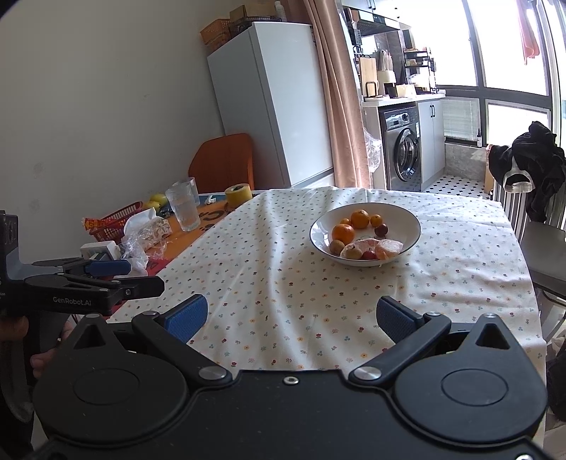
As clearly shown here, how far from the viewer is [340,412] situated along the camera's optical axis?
4.4 cm

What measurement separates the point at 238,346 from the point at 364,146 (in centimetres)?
140.1

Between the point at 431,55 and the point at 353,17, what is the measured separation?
1.30 metres

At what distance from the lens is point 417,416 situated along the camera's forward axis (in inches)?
1.53

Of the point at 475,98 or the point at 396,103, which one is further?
the point at 475,98

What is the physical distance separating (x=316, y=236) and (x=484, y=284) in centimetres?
30.9

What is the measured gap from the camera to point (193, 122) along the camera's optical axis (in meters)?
1.41

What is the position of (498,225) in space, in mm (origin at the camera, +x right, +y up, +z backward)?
(436, 17, -429)

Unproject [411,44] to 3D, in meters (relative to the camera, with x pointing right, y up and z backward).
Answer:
(1.342, 2.114, -2.148)

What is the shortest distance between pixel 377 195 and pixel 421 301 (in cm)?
38.6

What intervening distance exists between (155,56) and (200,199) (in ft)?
3.35

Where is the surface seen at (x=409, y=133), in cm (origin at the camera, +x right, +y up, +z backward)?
(95.9, 80.6, -187.4)

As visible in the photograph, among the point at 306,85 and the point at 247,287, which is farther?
the point at 306,85

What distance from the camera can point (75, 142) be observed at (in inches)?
38.25

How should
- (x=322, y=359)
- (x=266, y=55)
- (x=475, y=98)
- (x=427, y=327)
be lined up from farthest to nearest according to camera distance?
(x=475, y=98) → (x=266, y=55) → (x=322, y=359) → (x=427, y=327)

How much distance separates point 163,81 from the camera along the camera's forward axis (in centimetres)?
121.1

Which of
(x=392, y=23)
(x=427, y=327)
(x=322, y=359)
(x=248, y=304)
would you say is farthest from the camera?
(x=392, y=23)

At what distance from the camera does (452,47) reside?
1.84m

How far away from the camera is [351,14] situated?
1.32 metres

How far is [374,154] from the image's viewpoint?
1.62 meters

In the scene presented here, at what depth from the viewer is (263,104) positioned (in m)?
1.16

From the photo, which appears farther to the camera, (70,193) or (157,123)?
(157,123)

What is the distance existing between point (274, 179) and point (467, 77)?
7.873ft
